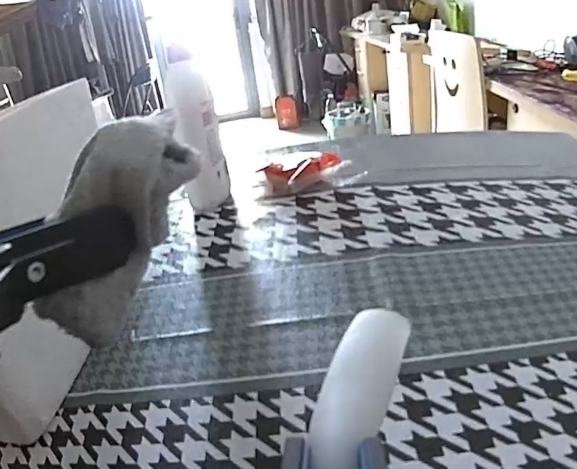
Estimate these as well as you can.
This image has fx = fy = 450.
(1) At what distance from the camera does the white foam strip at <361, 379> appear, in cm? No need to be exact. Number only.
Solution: 13
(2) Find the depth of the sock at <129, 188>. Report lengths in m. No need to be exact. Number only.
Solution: 0.13
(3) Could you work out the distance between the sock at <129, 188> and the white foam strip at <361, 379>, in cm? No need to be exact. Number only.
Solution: 9
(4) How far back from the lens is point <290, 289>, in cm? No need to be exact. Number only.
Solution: 29
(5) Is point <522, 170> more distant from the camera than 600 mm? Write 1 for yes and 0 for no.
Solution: 0
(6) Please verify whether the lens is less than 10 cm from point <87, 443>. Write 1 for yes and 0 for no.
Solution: 0
